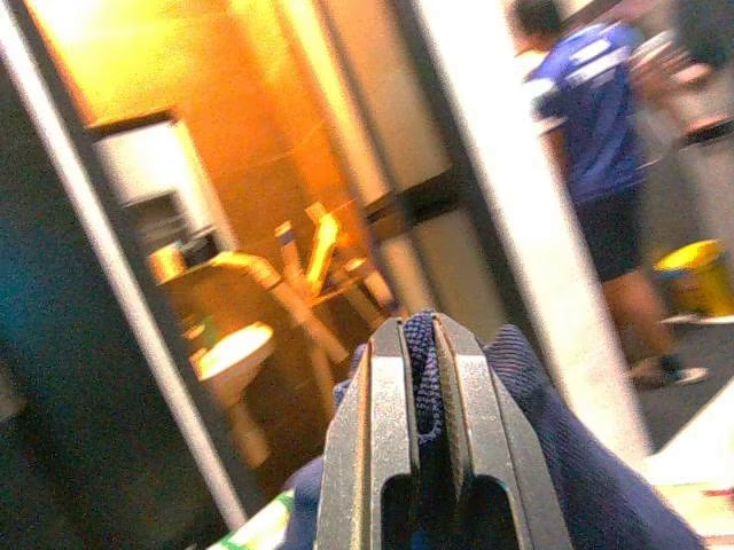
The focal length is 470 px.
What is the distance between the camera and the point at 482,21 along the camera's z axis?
1.023 meters

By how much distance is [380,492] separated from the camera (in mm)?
65

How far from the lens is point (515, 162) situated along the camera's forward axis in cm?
100.6

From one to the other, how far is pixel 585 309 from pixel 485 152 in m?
0.410

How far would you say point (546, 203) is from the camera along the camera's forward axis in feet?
3.348

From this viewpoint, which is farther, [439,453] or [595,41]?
[595,41]

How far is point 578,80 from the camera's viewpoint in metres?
1.254

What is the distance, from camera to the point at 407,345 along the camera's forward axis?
0.096 meters

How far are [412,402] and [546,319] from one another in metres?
0.983

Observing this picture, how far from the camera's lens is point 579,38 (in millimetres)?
1279

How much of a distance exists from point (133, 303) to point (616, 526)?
38.17 inches

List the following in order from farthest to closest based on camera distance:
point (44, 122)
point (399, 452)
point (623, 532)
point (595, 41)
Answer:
1. point (595, 41)
2. point (44, 122)
3. point (623, 532)
4. point (399, 452)

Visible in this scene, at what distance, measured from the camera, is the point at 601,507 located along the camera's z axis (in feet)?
0.324

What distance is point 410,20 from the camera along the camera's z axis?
0.966 m

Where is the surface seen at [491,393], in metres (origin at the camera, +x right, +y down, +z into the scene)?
(0.021, 0.021, 0.079)

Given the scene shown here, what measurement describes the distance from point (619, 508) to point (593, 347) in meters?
1.027

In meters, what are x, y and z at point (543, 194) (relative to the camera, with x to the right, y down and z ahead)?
(0.388, -0.164, 1.022)

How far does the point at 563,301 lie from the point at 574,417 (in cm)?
97.1

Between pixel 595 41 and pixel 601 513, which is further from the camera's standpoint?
pixel 595 41

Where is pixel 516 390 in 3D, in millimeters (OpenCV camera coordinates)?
(33, 27, 102)

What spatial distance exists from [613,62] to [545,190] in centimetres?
52.6

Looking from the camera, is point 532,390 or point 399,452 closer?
point 399,452

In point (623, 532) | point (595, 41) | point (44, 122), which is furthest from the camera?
point (595, 41)
